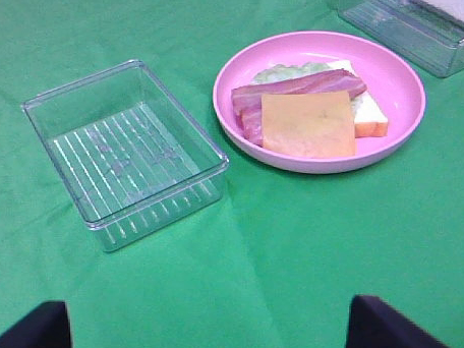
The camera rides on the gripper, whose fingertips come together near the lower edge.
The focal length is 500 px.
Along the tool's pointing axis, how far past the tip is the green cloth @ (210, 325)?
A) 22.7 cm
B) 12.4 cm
A) 22.7 cm

